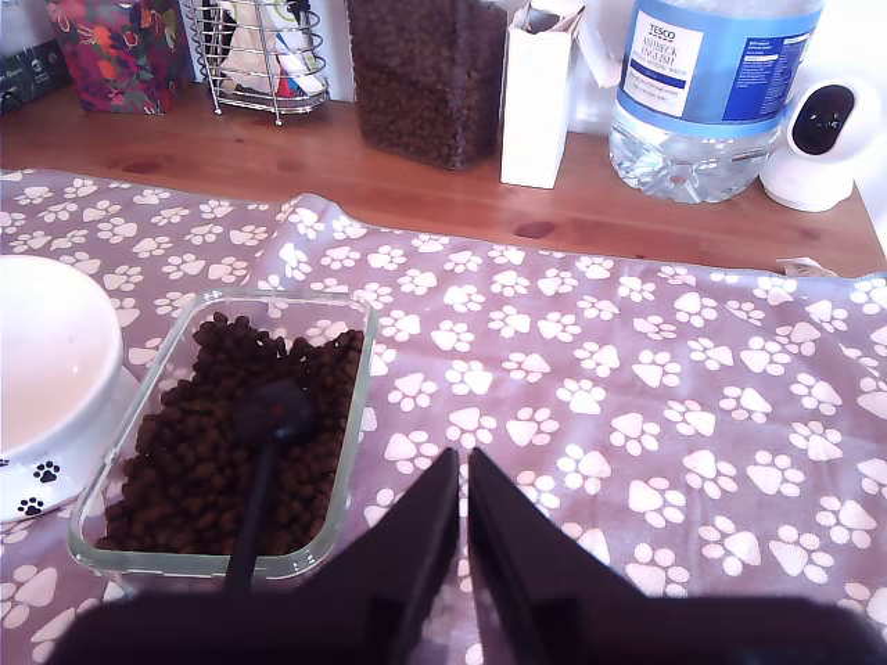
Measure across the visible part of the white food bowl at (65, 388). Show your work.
Actual size ≈ 13.4 cm
Edges: (67, 266), (67, 500)
Size in the image = 500 - 266 = 234 px
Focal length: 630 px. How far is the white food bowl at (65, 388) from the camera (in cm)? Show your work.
Depth = focal length × actual size / size in the image = 630 × 13.4 / 234 = 36.1 cm
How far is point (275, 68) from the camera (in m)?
0.691
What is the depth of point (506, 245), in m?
0.548
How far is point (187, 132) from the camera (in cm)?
70.7
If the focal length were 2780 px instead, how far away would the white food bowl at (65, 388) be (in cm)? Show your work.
Depth = focal length × actual size / size in the image = 2780 × 13.4 / 234 = 159.2 cm
